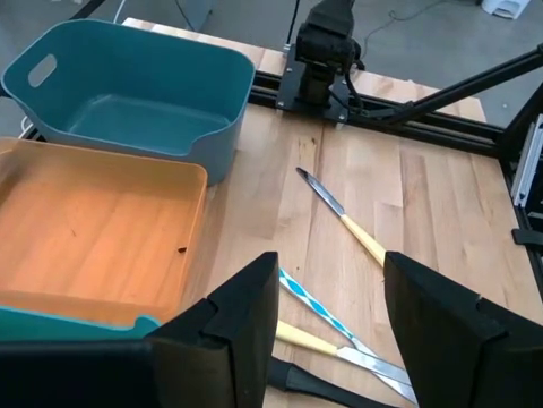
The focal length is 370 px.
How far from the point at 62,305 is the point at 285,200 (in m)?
0.295

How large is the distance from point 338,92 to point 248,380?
25.01 inches

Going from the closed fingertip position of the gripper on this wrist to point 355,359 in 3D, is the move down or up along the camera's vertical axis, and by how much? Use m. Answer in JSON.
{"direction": "down", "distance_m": 0.153}

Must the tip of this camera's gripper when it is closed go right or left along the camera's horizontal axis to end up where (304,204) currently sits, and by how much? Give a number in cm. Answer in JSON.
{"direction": "right", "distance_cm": 3.1}

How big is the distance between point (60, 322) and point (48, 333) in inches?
1.01

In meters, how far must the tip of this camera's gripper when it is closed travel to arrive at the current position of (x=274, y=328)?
0.025

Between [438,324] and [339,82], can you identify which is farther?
[339,82]

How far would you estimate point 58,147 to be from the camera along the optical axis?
1.510 ft

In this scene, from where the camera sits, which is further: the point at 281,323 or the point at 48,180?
the point at 48,180

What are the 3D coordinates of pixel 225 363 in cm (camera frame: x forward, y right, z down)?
(5.8, -0.7, 2.5)

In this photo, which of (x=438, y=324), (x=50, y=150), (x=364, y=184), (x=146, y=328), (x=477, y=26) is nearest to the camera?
(x=438, y=324)

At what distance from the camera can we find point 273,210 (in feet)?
1.694

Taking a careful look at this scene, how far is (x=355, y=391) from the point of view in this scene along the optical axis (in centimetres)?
38.3

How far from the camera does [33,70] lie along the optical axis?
0.487 meters

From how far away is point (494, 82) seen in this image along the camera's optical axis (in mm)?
538

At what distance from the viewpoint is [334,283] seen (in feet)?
1.499

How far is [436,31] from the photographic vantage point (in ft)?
9.432

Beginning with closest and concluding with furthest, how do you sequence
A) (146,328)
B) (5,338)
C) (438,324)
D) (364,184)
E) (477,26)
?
1. (438,324)
2. (146,328)
3. (5,338)
4. (364,184)
5. (477,26)

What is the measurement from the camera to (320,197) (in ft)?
1.775

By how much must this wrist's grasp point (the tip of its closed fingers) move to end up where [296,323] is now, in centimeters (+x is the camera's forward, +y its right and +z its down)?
(31.3, 1.2, 11.8)

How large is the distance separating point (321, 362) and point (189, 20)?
2449 millimetres

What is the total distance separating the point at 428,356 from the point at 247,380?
0.124 ft

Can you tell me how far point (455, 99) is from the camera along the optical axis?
57.8cm

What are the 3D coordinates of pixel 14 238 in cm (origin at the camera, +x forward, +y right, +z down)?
(44.4, -29.7, 4.0)

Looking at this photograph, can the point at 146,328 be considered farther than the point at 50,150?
No

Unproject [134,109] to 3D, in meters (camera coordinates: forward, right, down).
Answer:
(0.601, -0.217, -0.150)

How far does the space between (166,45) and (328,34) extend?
237 millimetres
